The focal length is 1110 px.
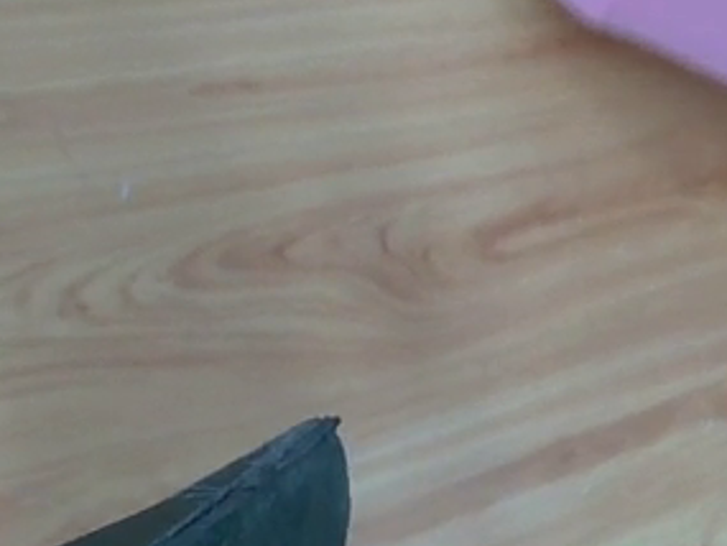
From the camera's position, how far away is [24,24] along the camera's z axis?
1.432ft

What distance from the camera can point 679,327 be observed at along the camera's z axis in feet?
1.562

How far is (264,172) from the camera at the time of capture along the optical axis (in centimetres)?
44.4

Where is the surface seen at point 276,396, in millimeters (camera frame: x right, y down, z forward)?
(-29, 45, 420)

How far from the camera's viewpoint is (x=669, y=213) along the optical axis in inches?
19.36

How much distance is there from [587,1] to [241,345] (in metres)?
0.215

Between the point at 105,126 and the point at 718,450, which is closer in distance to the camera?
the point at 105,126

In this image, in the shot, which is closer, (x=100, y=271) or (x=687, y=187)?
(x=100, y=271)

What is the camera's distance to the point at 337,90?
0.463 metres

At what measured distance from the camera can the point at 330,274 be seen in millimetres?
439

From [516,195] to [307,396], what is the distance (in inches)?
4.92

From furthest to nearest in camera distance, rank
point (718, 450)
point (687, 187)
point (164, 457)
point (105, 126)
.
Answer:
point (687, 187)
point (718, 450)
point (105, 126)
point (164, 457)

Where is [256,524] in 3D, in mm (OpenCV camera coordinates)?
(-10, 26, 119)

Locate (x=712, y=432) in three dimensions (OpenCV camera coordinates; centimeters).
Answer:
(15.2, 7.0, 46.5)

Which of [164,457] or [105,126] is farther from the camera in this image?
[105,126]

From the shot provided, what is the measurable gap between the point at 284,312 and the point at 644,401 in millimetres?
154

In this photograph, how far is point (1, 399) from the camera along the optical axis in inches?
15.61

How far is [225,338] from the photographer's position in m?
0.421

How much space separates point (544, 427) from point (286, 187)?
0.137m

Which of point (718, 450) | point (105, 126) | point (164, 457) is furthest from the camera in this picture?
point (718, 450)

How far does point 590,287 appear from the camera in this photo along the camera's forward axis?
1.537ft

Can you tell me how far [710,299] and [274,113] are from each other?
20.4 cm

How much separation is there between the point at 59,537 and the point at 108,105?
152 millimetres
